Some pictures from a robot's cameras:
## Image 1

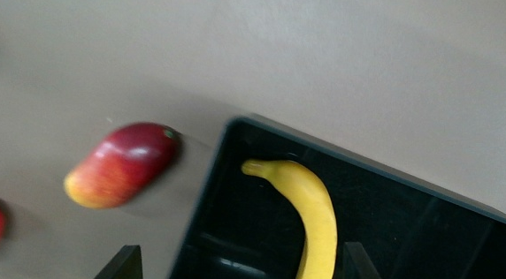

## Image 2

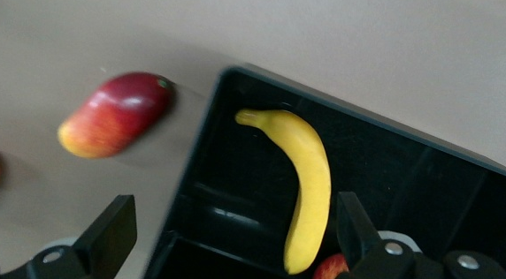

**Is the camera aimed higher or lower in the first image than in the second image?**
higher

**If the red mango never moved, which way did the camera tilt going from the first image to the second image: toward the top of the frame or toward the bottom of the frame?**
toward the bottom of the frame

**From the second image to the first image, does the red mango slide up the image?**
no

